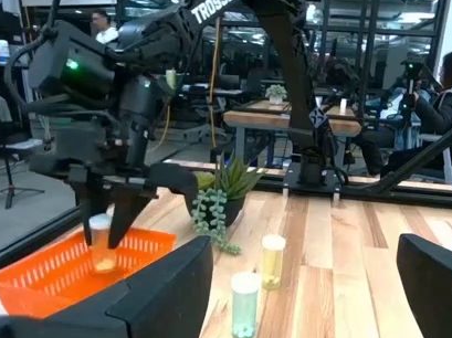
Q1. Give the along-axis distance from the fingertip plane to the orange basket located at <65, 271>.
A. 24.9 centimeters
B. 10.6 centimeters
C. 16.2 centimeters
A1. A

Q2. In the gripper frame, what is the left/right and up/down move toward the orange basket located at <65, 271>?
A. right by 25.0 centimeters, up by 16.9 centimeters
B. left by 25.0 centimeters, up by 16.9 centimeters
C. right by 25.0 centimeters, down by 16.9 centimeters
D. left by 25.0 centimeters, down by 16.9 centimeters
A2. D

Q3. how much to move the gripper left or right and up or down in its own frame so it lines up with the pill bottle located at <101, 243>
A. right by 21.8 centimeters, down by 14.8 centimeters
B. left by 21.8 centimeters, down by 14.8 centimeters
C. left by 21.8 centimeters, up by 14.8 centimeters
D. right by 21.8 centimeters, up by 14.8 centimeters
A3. B

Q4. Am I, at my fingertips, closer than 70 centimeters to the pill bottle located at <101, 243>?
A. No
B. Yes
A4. B

